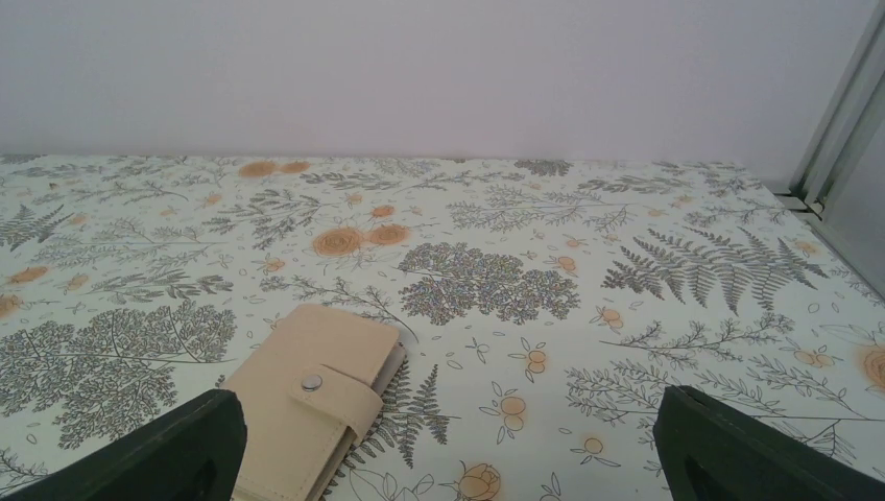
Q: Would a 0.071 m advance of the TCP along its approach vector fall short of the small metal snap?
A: yes
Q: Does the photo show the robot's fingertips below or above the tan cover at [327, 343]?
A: below
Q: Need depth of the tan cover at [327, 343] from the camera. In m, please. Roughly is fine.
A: 0.25 m
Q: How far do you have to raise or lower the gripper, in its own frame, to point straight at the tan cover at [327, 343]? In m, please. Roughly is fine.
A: down by 0.08 m
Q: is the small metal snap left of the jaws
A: yes
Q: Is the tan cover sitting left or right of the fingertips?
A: left
